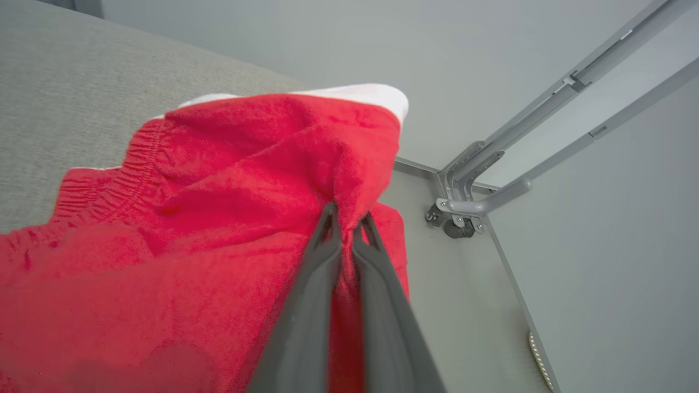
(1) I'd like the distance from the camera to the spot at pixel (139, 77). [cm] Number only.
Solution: 21.6
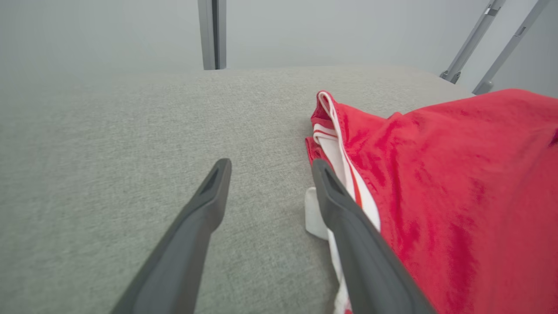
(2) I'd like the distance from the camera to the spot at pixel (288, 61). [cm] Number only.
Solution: 65.3
